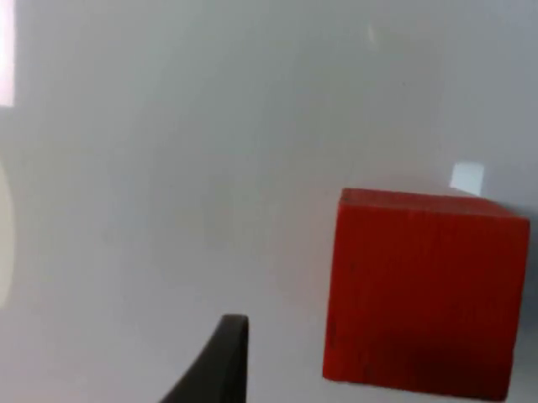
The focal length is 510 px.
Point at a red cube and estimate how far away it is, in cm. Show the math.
Location: (429, 276)
Endpoints: (331, 281), (519, 302)
Apparent span = sqrt((519 - 331)^2 + (302 - 281)^2) = 189 px
Real span ≈ 4.6 cm
Depth = focal length * real span / apparent span = 510 * 4.6 / 189 = 12.4 cm
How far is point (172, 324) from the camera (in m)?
0.206
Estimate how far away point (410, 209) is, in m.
0.131
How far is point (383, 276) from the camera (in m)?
0.132
